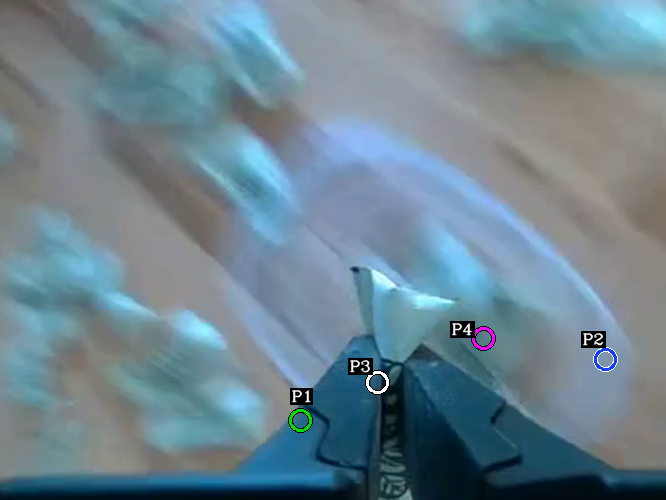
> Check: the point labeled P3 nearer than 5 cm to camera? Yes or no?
no
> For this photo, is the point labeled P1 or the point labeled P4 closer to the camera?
the point labeled P1
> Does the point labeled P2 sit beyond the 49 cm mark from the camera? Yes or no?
no
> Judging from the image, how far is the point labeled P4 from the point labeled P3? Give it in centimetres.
around 14.3 cm
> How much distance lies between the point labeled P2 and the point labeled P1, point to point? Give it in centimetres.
around 18.0 cm
